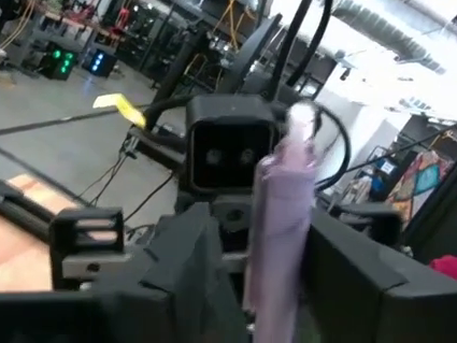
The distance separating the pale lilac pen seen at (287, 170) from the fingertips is three centimetres.
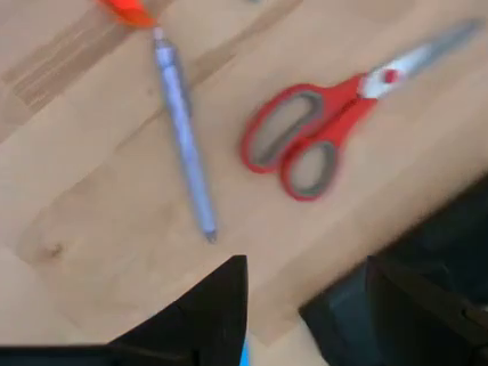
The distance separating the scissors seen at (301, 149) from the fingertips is sixteen centimetres.
